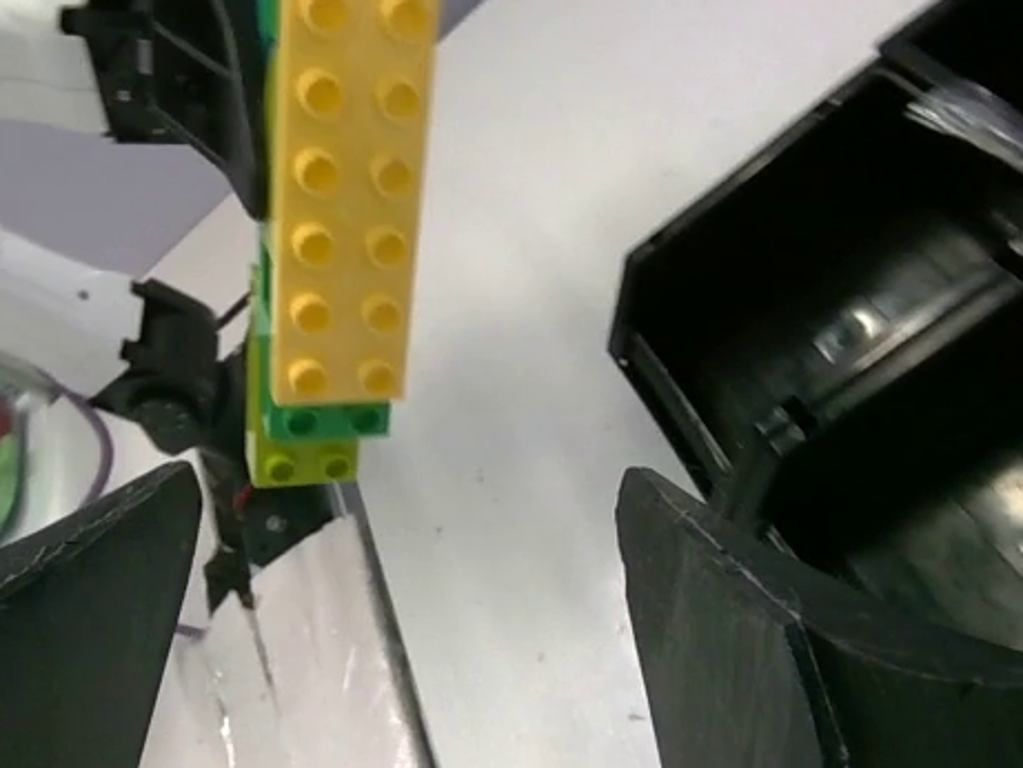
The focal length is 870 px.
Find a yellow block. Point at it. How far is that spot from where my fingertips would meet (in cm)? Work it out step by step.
Where the fingertips would meet: pixel (405, 481), depth ≈ 14.9 cm
Yellow block: pixel (358, 34), depth ≈ 17.2 cm
Forward = object depth - fingertip depth = 17.2 - 14.9 = 2.3 cm
Right of the fingertips ≈ -1.0 cm
Down from the fingertips ≈ -8.5 cm
Total distance = √(forward² + right² + down²) = √(2.3² + (-1.0)² + (-8.5)²) = 8.9 cm
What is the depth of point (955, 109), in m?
0.33
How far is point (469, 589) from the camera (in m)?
0.48
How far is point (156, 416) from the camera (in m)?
0.54
